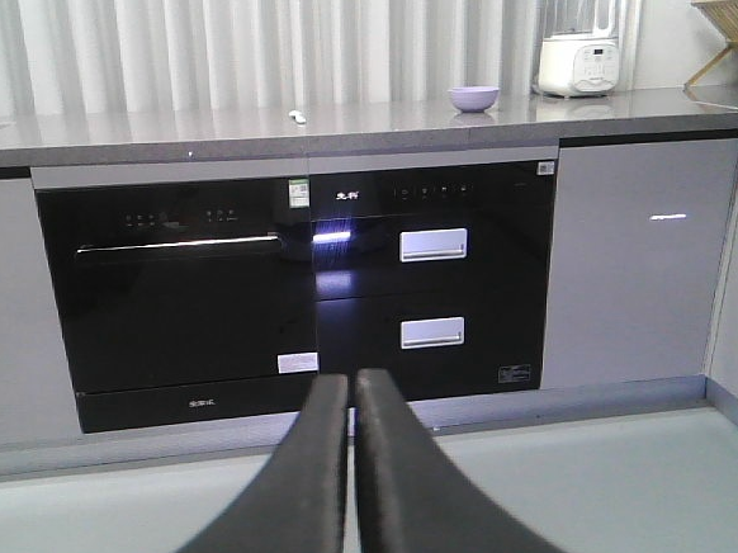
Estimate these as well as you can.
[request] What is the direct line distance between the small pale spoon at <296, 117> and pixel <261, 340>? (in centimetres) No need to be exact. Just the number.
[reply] 58
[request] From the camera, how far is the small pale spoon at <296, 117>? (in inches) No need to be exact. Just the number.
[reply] 63
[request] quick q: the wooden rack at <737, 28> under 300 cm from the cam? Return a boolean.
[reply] true
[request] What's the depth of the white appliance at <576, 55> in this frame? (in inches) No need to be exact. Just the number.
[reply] 71
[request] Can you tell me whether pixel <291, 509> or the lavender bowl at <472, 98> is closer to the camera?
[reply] pixel <291, 509>
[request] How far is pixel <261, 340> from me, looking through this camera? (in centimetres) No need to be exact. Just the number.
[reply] 152
